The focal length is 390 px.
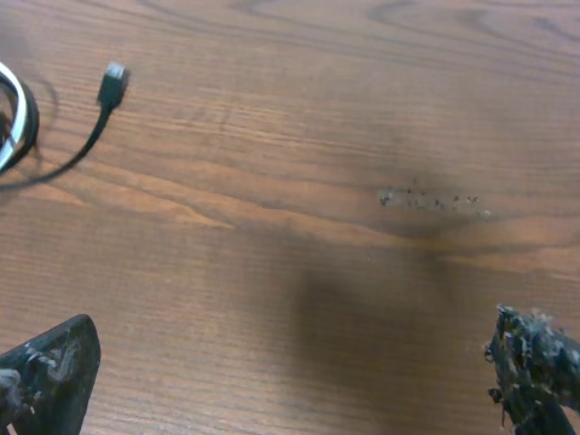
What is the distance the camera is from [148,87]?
1.072 ft

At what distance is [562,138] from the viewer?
31.5 centimetres

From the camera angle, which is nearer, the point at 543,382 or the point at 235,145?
the point at 543,382

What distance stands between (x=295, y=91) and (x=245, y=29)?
91 mm

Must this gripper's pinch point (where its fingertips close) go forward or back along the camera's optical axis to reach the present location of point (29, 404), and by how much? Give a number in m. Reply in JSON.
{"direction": "back", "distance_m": 0.025}

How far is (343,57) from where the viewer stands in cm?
35.1

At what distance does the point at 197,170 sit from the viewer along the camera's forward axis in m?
0.29

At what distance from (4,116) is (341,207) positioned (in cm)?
27.1

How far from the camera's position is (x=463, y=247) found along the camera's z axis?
0.27 meters

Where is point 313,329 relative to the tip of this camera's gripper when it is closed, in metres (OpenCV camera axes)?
(0.015, 0.033, 0.142)

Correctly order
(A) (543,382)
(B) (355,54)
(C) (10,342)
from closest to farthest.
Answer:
(A) (543,382) → (C) (10,342) → (B) (355,54)

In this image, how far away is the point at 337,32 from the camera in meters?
0.37

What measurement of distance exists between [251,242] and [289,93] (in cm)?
13.9

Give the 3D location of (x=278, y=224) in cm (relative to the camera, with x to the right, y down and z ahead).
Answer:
(-0.8, 0.5, 27.0)

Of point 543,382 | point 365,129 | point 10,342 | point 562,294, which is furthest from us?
point 365,129

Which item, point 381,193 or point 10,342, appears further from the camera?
point 381,193

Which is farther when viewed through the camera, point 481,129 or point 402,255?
point 481,129

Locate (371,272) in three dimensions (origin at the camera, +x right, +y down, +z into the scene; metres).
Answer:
(0.053, 0.036, 0.255)

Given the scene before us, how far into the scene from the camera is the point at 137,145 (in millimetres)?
298

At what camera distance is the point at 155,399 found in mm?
216

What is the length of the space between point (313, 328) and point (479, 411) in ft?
0.33

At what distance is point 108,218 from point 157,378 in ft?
0.37

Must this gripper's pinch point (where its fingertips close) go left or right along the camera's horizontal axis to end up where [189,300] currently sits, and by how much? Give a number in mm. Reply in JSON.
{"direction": "left", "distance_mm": 62}

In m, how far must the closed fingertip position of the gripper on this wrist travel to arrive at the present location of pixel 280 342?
0.14

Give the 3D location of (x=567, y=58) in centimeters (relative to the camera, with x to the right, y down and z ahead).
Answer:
(25.7, -14.8, 36.1)

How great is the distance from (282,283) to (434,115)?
0.19 meters

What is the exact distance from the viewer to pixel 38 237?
25.9 centimetres
